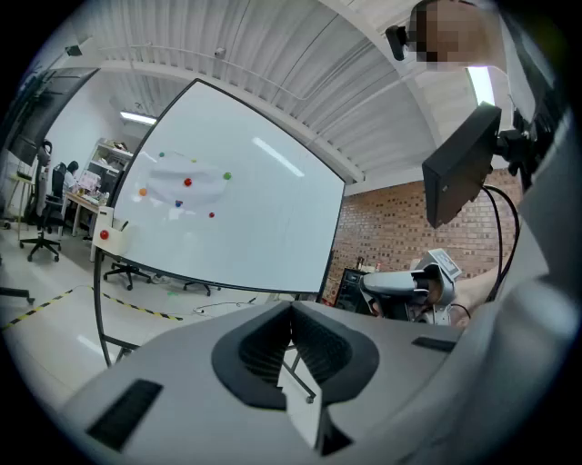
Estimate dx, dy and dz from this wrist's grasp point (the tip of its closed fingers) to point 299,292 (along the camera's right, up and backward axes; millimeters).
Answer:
(50, -377, -763)

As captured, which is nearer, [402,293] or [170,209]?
[402,293]

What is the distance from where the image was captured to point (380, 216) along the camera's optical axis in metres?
2.126

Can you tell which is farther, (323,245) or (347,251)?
(347,251)

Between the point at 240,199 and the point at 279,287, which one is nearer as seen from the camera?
the point at 240,199

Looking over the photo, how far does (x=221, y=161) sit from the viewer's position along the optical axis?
1.889 ft

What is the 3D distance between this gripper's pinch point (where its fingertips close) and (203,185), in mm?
633

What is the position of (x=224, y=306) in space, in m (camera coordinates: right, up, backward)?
(-1.025, -1.189, -1.818)

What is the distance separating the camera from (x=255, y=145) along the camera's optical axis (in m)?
0.670

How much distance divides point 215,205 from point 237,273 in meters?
0.348

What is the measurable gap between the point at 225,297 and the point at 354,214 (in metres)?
2.857

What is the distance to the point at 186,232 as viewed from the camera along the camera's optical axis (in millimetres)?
506

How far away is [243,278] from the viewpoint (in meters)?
0.660

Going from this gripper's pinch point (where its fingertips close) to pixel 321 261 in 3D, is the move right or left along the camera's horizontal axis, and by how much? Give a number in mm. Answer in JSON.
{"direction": "right", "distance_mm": 215}

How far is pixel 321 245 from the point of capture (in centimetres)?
97.5

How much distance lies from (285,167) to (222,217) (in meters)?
0.469

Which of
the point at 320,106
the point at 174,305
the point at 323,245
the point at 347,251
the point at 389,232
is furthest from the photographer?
the point at 347,251

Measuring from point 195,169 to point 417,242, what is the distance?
2.432 m

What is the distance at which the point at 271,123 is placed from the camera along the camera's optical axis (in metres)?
0.714

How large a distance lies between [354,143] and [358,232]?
165.0 centimetres

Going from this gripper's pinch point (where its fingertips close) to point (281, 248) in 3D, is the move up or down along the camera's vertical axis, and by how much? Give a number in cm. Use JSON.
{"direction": "down", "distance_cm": 5.8}

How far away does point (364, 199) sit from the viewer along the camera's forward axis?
252.9cm

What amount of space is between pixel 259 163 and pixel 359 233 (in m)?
2.302

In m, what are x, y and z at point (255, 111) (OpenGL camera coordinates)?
(-0.212, 0.699, -0.648)

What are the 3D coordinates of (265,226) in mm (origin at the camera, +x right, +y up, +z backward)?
(-135, 14, -727)

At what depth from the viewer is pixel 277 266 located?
2.543 ft

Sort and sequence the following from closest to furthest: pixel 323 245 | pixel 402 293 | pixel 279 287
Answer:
pixel 402 293, pixel 279 287, pixel 323 245
